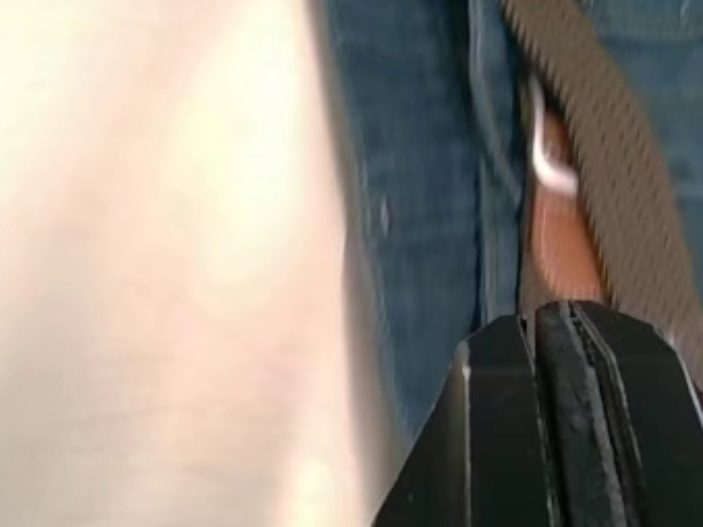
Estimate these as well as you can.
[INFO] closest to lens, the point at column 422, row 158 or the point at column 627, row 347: the point at column 627, row 347
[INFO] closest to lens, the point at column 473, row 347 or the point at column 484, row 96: the point at column 473, row 347
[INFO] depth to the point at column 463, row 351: 3.1 inches
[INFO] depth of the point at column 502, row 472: 2.4 inches
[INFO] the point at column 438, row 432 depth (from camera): 2.7 inches
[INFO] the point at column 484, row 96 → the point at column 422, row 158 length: 0.9 inches
